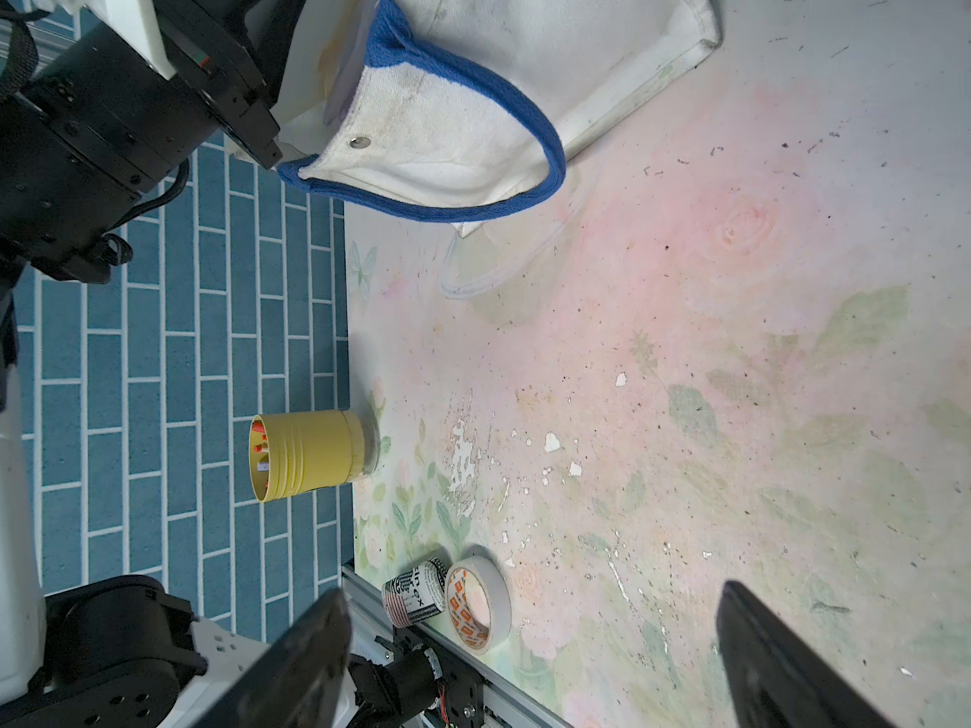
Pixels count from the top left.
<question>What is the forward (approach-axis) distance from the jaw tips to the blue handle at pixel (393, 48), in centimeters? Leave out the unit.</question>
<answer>19.0</answer>
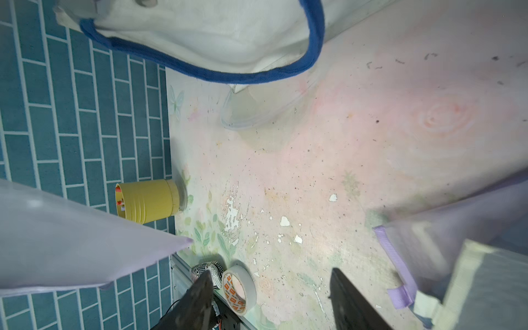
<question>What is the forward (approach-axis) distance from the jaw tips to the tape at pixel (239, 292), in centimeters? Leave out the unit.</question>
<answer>19.1</answer>
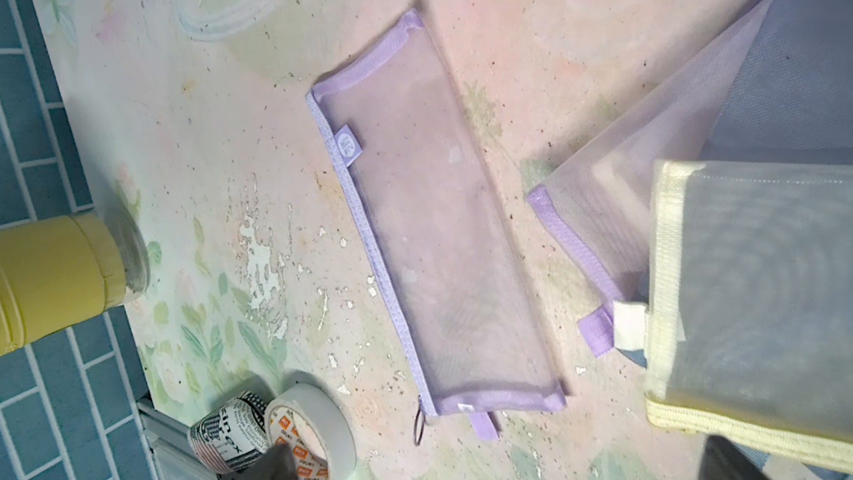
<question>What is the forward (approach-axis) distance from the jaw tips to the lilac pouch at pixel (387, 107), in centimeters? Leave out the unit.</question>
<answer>22.8</answer>
